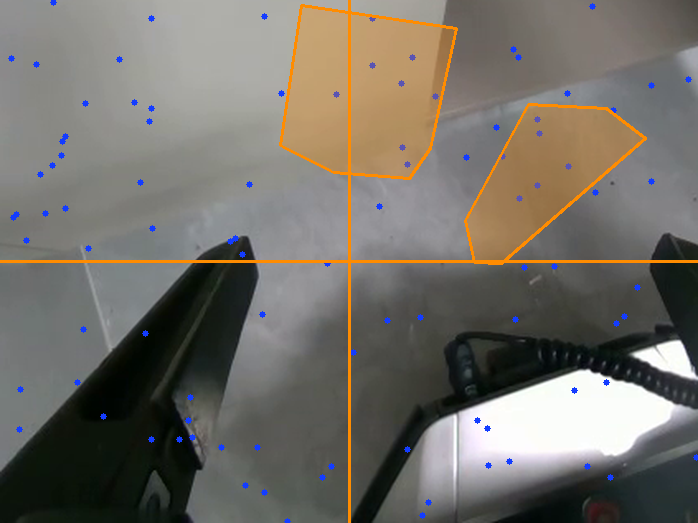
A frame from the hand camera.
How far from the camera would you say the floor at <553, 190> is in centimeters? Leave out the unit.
65

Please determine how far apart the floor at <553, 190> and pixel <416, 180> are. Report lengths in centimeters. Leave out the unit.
17

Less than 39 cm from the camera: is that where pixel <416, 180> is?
No.

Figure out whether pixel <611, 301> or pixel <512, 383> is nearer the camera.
pixel <512, 383>

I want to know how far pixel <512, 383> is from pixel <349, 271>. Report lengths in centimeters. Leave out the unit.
29

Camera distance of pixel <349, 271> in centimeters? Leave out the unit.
67

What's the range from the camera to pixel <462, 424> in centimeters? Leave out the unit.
42

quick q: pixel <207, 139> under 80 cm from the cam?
Yes.

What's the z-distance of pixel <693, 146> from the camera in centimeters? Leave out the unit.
64

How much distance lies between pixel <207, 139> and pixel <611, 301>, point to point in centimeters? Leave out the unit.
52

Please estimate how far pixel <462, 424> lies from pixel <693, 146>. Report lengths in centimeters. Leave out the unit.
50

